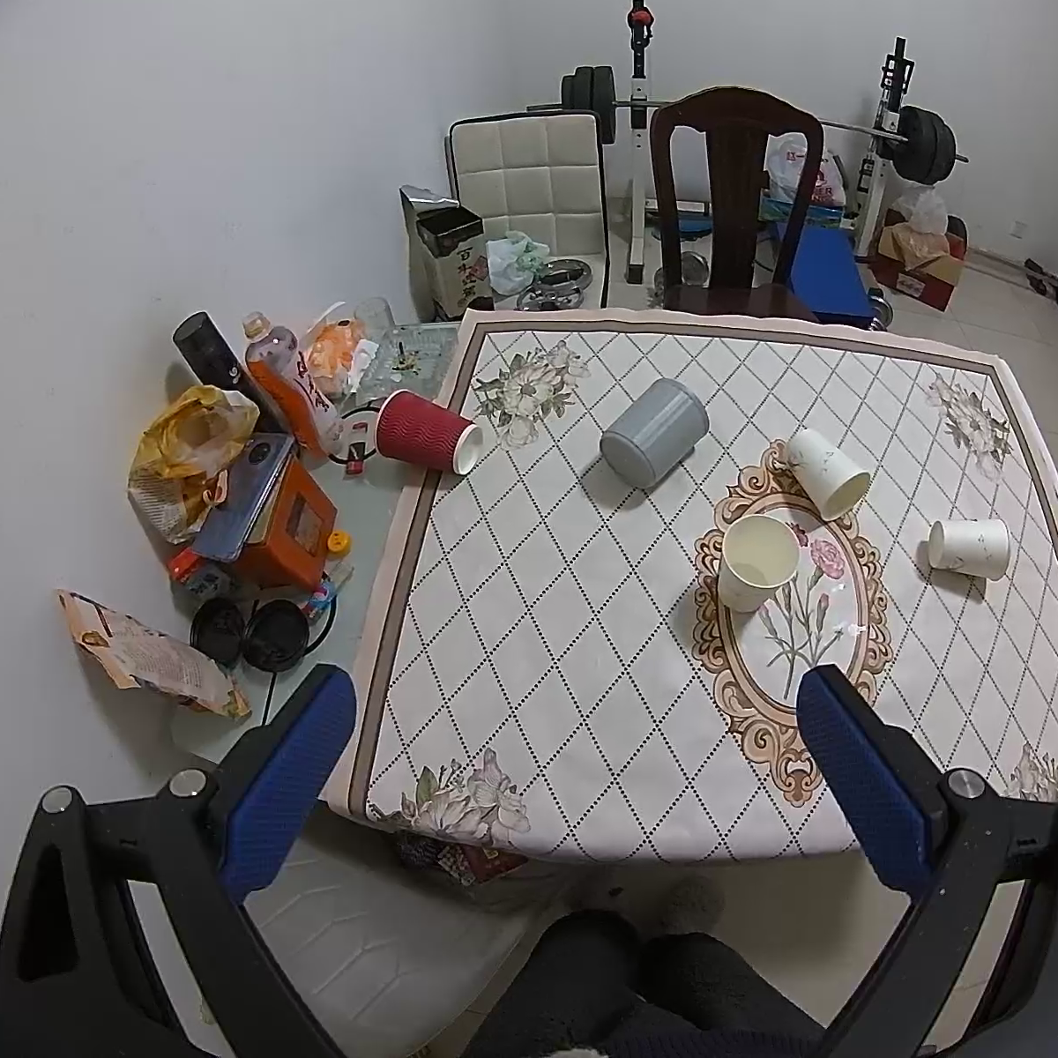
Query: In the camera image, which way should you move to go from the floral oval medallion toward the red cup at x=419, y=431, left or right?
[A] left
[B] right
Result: [A] left
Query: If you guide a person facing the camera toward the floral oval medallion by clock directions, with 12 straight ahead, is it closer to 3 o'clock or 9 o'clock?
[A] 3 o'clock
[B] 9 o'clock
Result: [B] 9 o'clock
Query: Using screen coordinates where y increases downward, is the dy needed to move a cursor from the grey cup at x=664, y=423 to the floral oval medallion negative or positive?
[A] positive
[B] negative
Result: [A] positive
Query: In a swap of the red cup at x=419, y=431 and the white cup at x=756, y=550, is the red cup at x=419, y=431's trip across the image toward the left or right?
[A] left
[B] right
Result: [B] right
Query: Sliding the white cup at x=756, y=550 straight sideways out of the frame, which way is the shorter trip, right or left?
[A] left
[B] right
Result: [B] right
